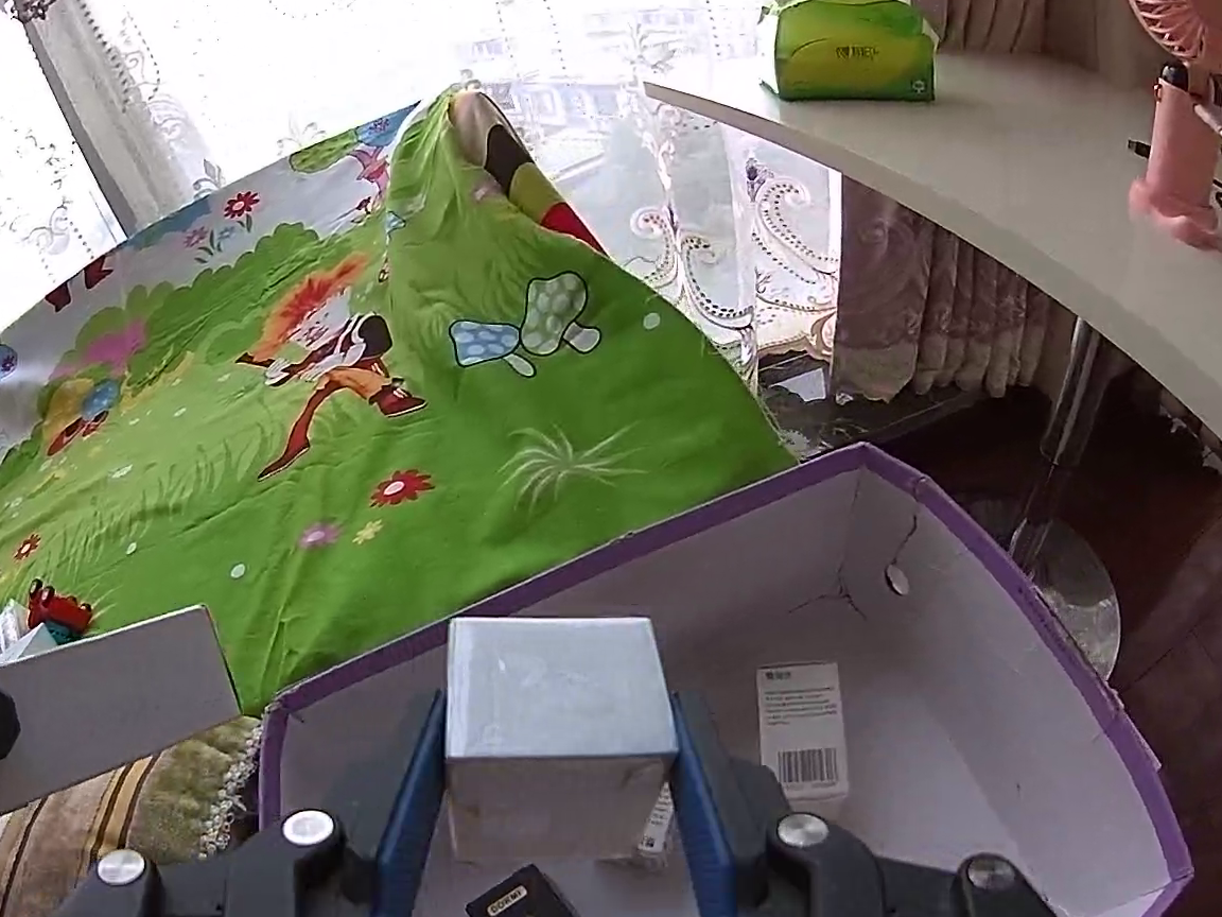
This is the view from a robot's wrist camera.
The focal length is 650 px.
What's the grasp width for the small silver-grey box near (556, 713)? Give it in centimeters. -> Around 3.9 centimeters
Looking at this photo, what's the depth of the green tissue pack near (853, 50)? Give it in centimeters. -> Around 34.8 centimeters
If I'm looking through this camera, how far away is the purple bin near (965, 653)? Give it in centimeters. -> Around 25.8 centimeters
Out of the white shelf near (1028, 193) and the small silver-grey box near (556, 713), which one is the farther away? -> The white shelf
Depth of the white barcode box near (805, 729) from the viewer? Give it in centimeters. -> Around 27.3 centimeters
